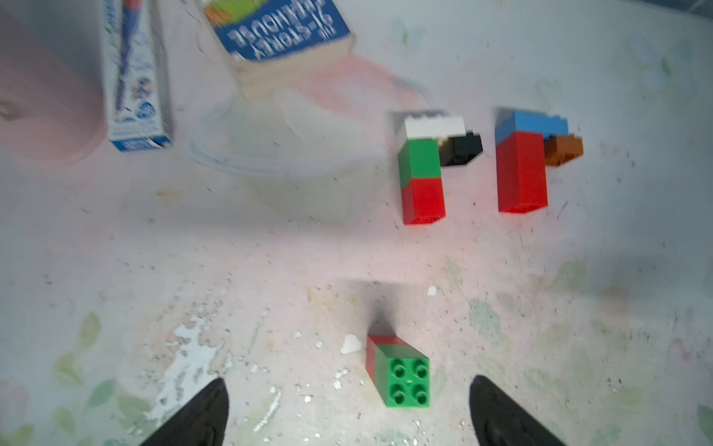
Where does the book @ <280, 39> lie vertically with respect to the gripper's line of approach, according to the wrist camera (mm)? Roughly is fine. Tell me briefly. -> 142 mm up in the wrist view.
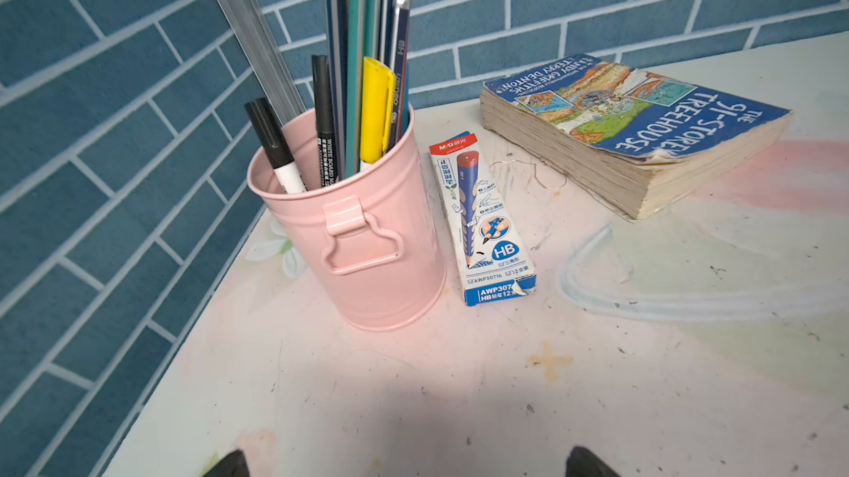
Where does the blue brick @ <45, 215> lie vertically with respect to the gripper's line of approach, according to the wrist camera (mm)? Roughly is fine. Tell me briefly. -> 12 mm up in the wrist view.
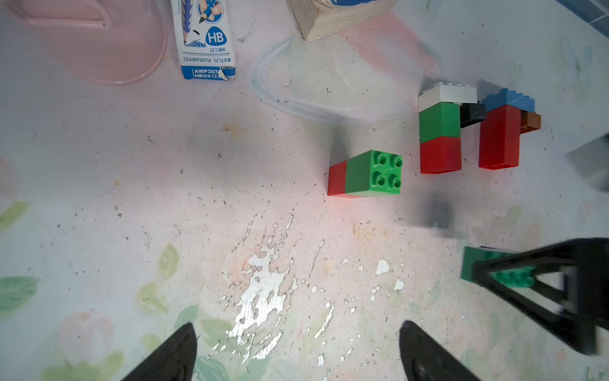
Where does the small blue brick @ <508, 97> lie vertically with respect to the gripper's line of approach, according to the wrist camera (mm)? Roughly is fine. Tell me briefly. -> 78 mm up in the wrist view.
